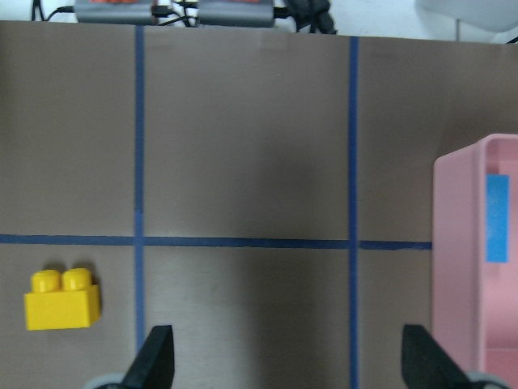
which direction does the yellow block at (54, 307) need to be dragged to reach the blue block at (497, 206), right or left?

Right

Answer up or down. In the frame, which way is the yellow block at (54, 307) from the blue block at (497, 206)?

Down

